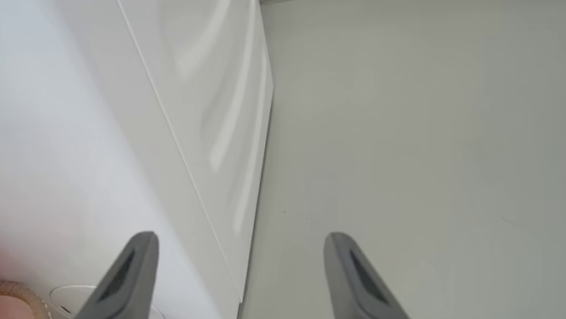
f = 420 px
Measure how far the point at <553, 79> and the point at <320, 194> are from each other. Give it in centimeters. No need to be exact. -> 36 centimeters
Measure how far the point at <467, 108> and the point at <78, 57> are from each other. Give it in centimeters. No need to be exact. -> 55 centimeters
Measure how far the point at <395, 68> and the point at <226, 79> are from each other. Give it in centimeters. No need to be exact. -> 38 centimeters
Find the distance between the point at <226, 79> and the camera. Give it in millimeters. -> 406 millimeters
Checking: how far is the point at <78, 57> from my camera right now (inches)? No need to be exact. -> 7 inches
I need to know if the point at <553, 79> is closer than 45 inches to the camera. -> yes
